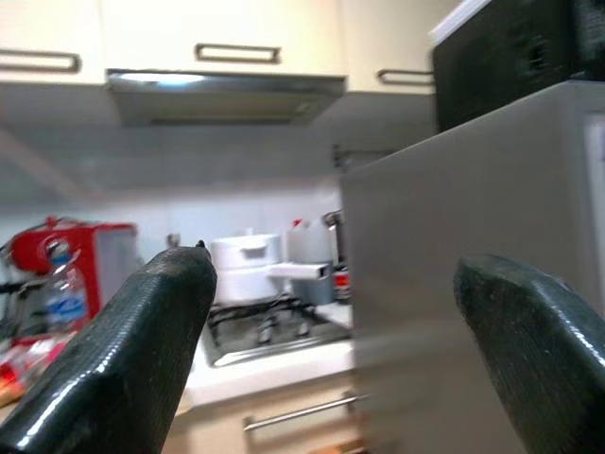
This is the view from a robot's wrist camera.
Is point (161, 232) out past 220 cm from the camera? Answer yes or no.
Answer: No
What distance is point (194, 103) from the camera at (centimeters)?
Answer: 93.9 cm
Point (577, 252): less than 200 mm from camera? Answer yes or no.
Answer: No
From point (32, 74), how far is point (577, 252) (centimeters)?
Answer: 93.2 cm
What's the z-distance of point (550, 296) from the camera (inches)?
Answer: 2.7 in
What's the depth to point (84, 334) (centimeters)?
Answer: 6.2 cm
